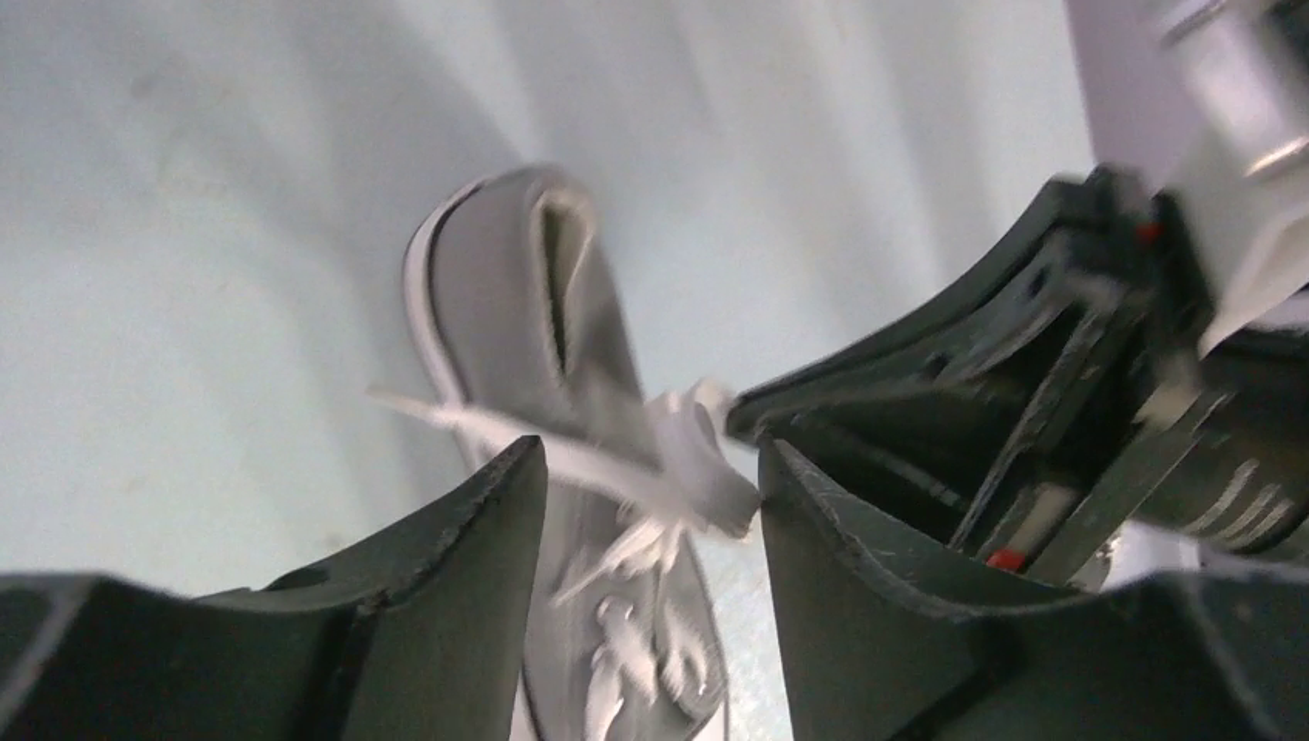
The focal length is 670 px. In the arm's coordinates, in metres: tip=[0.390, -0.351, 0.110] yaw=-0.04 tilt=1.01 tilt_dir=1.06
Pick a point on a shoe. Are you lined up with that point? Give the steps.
Shoe: pixel (511, 297)
Spot straight below the gripper: (572, 435)
Gap right in the image ~ -0.015 m
Gap up in the image ~ 0.036 m
Image right, in the arm's axes = (cos(yaw), sin(yaw)) = (cos(-0.04), sin(-0.04)) = (0.999, -0.040)
Image up, in the arm's axes = (-sin(yaw), cos(yaw)) = (0.040, 0.999)
Move = gap right * image right + gap up * image up = -0.015 * (0.999, -0.040) + 0.036 * (0.040, 0.999) = (-0.014, 0.037) m
New position = tip + move = (0.390, -0.351) + (-0.014, 0.037) = (0.376, -0.314) m
Distance to move = sqrt((-0.014)**2 + 0.037**2) = 0.040 m
Lined up (within 0.02 m)? 0.040 >= 0.02, so no
